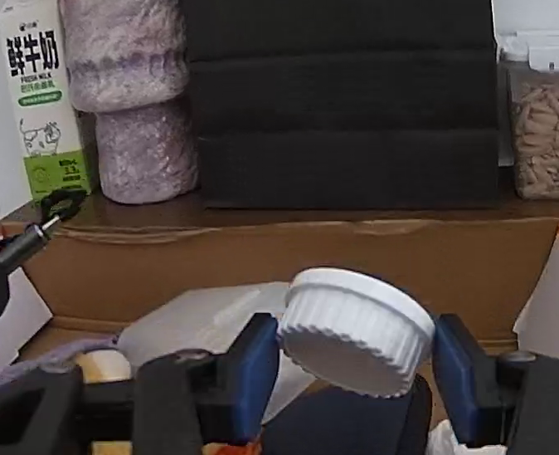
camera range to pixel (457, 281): 293 mm
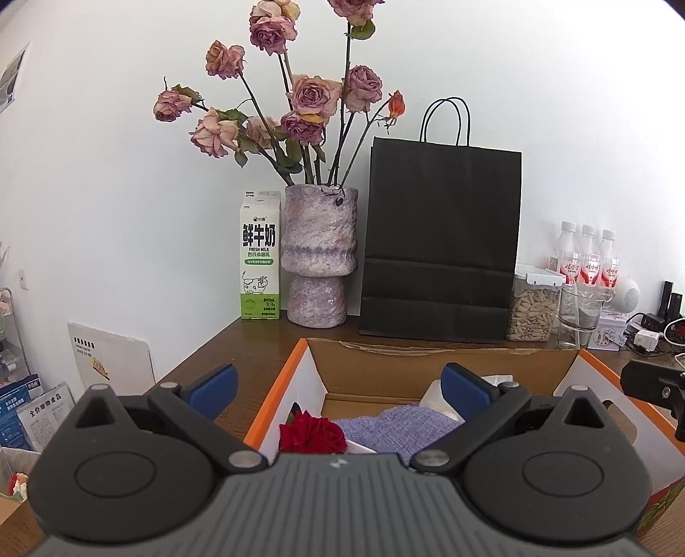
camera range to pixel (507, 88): 501 mm
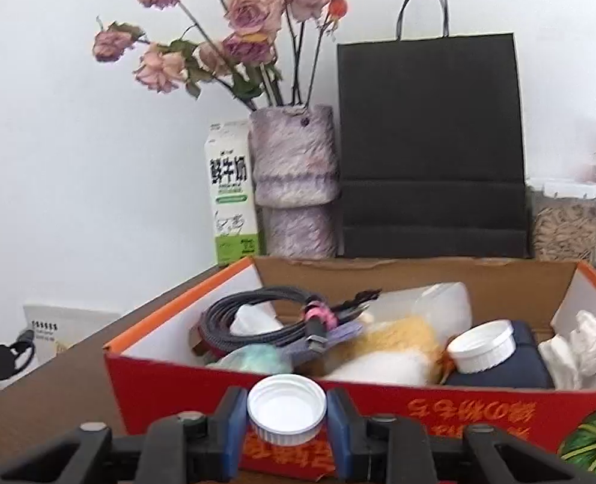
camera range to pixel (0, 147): 1046 mm
